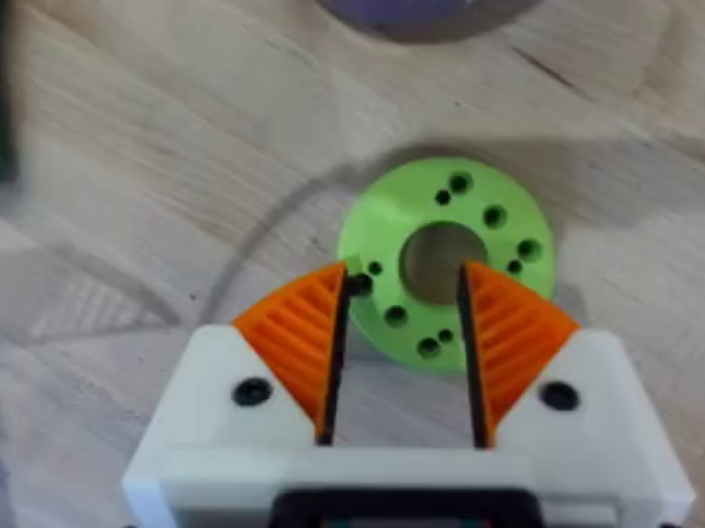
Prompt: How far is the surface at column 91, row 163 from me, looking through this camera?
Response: 24.9 centimeters

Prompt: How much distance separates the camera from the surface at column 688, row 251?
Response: 22.2 centimeters

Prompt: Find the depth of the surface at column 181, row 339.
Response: 25.4 centimeters

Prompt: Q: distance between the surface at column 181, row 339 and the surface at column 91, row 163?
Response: 8.9 centimeters

